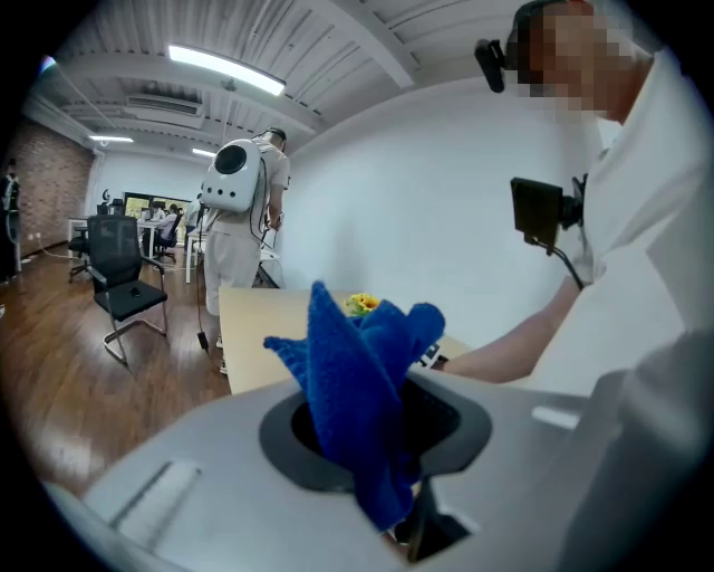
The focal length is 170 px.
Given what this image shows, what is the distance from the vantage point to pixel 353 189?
1.466 m

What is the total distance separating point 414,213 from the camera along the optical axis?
1.057 meters

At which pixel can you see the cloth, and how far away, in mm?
[363,391], 71 mm

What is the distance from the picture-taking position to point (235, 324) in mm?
477

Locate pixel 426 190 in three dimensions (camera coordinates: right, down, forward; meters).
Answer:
(0.437, -0.611, 0.988)

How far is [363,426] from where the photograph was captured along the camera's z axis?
7.1 cm

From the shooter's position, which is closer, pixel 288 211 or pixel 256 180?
pixel 256 180

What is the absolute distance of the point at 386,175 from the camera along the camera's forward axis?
1.212m

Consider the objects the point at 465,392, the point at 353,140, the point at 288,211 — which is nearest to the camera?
the point at 465,392

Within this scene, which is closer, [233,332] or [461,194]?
[233,332]

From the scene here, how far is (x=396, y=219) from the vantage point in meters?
1.152

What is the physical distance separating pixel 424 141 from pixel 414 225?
664 mm

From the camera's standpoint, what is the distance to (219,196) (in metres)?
0.670

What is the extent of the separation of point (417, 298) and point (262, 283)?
2.616 meters

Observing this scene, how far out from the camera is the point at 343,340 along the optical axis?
0.071m

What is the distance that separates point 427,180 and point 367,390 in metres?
1.253

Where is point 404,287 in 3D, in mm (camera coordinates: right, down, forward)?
(296, 29, 1108)

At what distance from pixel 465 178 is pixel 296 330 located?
3.913 feet
